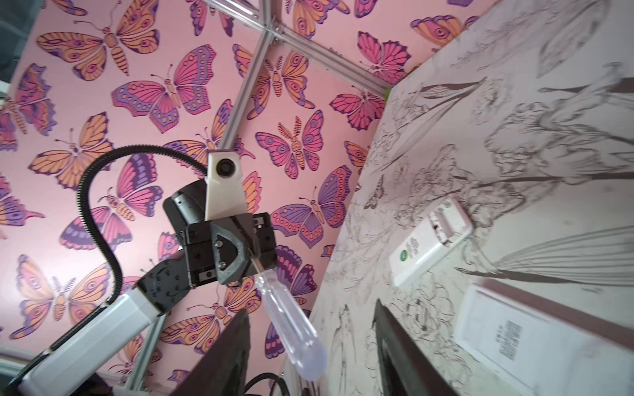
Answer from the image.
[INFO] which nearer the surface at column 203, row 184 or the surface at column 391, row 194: The surface at column 203, row 184
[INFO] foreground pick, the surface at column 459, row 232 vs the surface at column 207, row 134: The surface at column 459, row 232
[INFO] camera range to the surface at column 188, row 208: 314 mm
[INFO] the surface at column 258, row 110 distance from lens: 656 mm
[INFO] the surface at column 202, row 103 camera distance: 633 mm
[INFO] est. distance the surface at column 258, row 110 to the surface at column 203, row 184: 395 mm
